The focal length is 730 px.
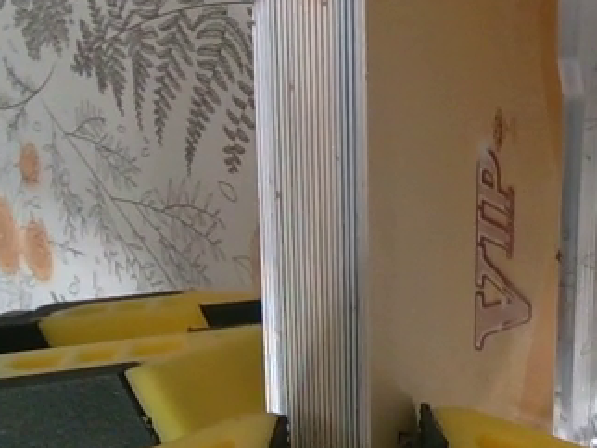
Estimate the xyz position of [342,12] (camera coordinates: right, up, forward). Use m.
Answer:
(0.005, 0.025, 0.084)

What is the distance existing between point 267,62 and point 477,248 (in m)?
0.042

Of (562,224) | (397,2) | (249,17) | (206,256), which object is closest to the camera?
(397,2)

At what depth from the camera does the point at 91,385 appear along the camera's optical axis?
0.134 m

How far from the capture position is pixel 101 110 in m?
0.270

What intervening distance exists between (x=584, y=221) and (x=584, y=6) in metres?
0.041

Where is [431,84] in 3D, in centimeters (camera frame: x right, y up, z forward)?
(1.7, 1.8, 9.4)

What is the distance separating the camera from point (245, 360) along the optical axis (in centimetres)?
15.0

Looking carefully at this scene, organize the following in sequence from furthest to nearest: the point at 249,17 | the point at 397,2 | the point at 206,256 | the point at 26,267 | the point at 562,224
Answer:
the point at 26,267, the point at 206,256, the point at 249,17, the point at 562,224, the point at 397,2

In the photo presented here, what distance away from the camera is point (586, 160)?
13.4 centimetres

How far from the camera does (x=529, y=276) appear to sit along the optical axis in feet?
0.404

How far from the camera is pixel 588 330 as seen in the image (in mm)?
141

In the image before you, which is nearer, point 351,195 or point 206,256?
point 351,195

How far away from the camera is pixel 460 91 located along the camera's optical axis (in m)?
0.099

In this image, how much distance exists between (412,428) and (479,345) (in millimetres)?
19

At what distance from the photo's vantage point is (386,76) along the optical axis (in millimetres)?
87

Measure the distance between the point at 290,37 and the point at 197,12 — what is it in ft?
0.445

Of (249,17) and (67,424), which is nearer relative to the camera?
(67,424)

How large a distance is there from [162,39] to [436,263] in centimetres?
16.0

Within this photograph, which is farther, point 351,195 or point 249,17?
point 249,17

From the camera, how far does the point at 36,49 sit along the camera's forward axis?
30.2cm

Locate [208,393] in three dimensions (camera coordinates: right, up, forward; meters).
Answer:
(-0.017, -0.032, 0.142)

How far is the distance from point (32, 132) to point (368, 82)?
0.265 meters
